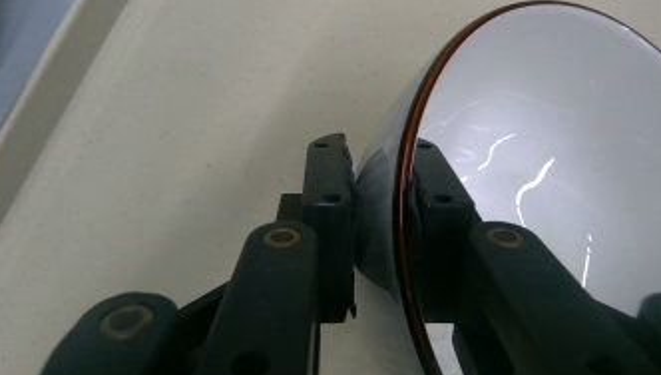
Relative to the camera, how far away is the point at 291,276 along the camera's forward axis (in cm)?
6.6

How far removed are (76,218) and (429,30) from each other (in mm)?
139

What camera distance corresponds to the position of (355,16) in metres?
0.158

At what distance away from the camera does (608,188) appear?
12.4 centimetres

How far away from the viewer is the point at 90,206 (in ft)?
0.468

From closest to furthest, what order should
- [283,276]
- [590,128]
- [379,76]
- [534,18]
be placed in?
[283,276] → [534,18] → [590,128] → [379,76]

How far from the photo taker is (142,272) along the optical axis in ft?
0.473

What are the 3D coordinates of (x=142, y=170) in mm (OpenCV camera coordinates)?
(-62, -6, 145)

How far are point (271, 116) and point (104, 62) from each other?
0.057 m

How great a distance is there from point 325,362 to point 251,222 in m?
0.056

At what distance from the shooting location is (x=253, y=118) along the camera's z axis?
15.1 cm

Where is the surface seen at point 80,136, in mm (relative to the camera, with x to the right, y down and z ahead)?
(-81, -17, 143)

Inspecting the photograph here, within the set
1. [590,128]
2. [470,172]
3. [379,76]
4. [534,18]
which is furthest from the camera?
[379,76]

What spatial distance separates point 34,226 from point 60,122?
0.034 m

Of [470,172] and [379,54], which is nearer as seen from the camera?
[470,172]

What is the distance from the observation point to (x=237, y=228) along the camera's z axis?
0.149m

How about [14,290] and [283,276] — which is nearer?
[283,276]

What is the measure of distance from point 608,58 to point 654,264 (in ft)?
0.224

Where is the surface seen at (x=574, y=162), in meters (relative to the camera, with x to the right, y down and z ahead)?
(0.072, -0.007, 0.125)

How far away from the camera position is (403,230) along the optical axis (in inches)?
3.09

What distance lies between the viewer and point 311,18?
0.156m

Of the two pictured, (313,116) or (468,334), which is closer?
(468,334)

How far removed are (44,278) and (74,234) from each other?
16 millimetres
